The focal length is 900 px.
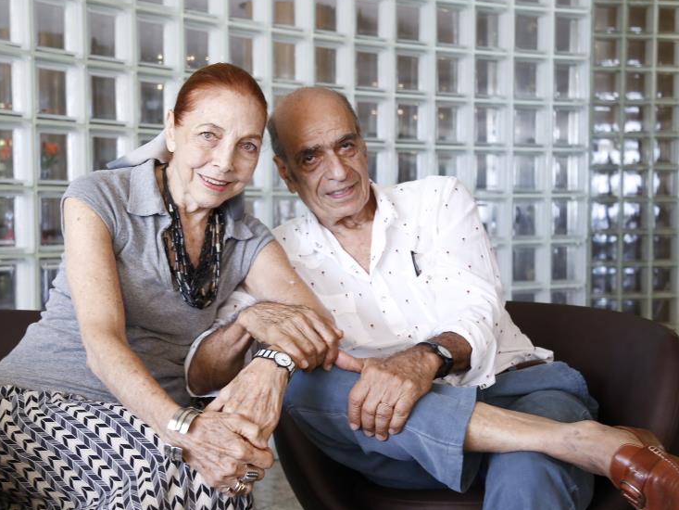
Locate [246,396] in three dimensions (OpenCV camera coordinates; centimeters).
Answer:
(-15, 23, 147)

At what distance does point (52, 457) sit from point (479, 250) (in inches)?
40.8

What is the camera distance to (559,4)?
378 cm

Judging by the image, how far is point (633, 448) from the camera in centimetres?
140

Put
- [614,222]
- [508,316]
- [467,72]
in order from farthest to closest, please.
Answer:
1. [614,222]
2. [467,72]
3. [508,316]

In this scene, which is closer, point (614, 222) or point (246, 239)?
point (246, 239)

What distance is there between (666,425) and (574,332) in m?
0.44

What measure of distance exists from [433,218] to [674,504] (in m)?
0.93

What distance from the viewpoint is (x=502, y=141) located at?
3.69 metres

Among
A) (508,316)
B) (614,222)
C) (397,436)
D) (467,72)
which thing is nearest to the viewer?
(397,436)

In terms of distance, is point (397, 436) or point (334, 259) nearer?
point (397, 436)

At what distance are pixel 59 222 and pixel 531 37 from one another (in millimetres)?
2113

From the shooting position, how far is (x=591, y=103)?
3.80 metres

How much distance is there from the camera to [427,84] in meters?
3.48

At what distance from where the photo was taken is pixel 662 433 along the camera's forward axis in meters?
1.65

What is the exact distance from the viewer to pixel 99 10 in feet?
8.72

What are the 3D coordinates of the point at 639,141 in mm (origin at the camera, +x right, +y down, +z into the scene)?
(1509, -571, 4591)

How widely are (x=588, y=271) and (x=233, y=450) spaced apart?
2.82m

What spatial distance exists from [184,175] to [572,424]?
32.9 inches

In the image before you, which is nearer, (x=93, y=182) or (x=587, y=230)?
(x=93, y=182)

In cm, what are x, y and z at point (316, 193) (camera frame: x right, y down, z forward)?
(-5, -14, 207)

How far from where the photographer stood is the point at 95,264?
1567 mm

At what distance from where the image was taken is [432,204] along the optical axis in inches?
82.5
